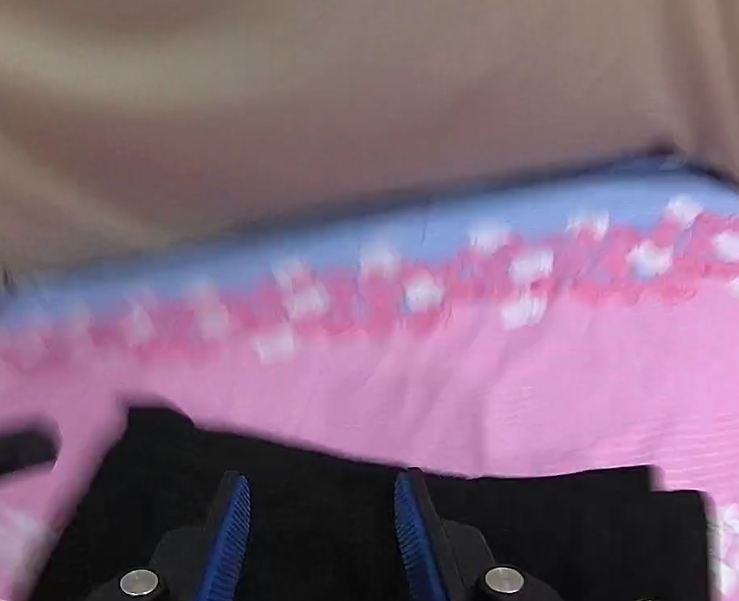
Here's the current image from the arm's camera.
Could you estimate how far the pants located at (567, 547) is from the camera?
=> 0.184 meters
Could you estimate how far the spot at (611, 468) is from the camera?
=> 0.219 meters
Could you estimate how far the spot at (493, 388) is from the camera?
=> 0.287 meters
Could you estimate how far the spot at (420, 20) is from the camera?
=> 0.339 meters
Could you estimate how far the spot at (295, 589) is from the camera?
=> 0.198 meters
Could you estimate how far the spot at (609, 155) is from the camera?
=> 0.448 meters
